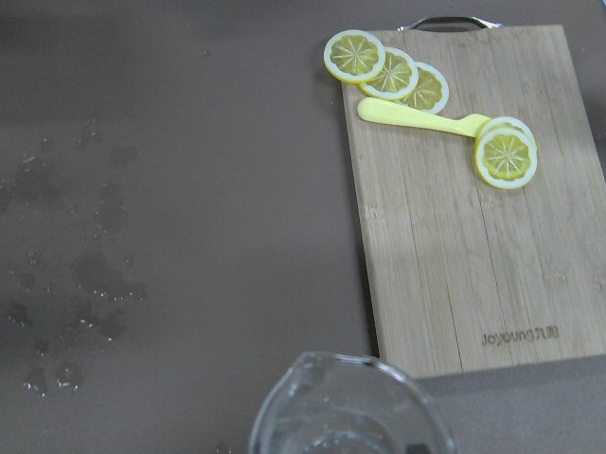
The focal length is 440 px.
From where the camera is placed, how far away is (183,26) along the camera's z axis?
43.3 centimetres

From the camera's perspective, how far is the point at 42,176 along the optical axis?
0.385m

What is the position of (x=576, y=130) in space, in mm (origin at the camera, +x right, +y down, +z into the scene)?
(265, -92, 426)

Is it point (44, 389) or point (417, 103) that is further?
point (417, 103)

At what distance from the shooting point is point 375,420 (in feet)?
0.600

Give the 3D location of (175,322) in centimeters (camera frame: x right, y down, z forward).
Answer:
(-10.8, 8.1, 36.7)

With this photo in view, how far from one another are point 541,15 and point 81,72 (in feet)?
1.574

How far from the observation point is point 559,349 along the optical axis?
37.3 centimetres

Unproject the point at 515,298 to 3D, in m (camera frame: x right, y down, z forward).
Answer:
(0.184, 0.063, 0.381)

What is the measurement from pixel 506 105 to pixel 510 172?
0.073m

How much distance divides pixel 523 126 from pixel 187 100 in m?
0.315

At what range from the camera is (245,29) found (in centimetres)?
43.9

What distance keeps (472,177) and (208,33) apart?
29.1 cm

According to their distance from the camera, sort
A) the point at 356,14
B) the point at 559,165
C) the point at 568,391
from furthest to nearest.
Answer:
1. the point at 356,14
2. the point at 559,165
3. the point at 568,391

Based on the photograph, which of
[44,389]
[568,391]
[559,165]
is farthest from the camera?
[559,165]

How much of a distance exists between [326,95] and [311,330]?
226 millimetres

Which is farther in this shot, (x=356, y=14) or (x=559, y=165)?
(x=356, y=14)

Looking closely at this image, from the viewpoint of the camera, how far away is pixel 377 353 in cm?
37.5

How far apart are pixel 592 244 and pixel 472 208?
0.116m

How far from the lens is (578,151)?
0.421m

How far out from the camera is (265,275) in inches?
15.07

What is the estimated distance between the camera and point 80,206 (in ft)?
1.254

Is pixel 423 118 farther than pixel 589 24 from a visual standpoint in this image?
No
